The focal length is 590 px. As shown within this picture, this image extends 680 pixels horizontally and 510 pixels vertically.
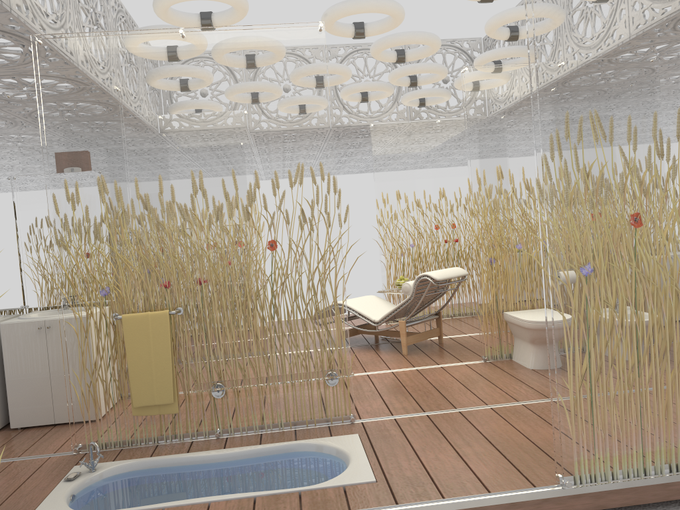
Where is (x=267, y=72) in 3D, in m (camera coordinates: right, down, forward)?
(-0.46, -1.16, 3.73)

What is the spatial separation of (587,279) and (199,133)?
2.42 m

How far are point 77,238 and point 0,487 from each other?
1.46 m

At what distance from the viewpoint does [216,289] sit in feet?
12.3

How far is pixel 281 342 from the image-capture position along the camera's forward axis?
380 cm

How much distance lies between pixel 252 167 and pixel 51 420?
96.3 inches

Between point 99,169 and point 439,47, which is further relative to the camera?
point 439,47

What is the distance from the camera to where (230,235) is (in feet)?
12.3

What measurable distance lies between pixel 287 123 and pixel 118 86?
1063 mm

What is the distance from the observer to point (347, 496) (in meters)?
2.82

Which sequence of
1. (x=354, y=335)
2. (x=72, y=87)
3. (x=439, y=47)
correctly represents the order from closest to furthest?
(x=72, y=87) < (x=439, y=47) < (x=354, y=335)

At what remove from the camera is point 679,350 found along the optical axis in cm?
273

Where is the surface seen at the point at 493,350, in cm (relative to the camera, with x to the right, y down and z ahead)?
(137, 85, 524)

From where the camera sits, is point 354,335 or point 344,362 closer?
point 344,362

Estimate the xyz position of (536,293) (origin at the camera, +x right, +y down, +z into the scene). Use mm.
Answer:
(1759, 341, 5262)

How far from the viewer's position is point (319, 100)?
3770mm

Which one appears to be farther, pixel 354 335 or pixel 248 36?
pixel 354 335

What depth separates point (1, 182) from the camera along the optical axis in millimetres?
4762

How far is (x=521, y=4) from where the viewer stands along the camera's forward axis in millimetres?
7551

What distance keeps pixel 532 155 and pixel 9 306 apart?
4.61 meters

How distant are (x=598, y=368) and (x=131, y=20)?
6597mm

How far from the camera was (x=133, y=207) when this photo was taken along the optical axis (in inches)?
145

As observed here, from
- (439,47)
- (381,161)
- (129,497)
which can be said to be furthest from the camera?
(381,161)
